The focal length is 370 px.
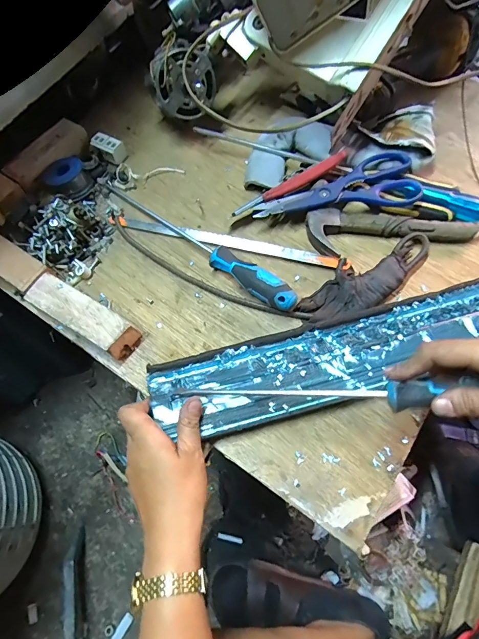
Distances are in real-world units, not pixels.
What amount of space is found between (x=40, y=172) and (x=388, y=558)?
74.8cm

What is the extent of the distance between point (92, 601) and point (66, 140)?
707 mm

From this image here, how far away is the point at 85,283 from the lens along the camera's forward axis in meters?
0.446

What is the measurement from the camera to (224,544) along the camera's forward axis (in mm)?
599

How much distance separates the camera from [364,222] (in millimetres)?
449

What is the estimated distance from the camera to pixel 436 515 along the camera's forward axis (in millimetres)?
619

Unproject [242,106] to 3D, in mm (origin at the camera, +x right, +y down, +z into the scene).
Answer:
(5, -322, 560)

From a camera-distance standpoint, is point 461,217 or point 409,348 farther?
point 461,217

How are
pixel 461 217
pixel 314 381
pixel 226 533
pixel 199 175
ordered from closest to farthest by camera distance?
pixel 314 381
pixel 461 217
pixel 199 175
pixel 226 533

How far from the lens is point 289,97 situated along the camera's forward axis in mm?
532

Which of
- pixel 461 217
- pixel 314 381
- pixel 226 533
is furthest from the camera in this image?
pixel 226 533

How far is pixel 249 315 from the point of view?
42.5 centimetres

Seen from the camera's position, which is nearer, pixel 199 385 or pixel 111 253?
pixel 199 385

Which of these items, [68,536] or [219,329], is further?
[68,536]

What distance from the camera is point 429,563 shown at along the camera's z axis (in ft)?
1.949

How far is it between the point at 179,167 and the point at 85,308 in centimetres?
24.5

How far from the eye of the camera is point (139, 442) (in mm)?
328

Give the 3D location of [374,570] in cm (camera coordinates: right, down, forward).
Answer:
(21.4, 39.8, 58.9)

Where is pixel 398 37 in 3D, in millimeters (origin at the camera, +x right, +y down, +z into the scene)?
(181, -321, 422)

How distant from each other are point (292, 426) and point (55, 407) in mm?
551

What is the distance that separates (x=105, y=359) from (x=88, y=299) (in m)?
0.067

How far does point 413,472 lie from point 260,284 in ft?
1.513

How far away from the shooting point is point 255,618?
531 millimetres
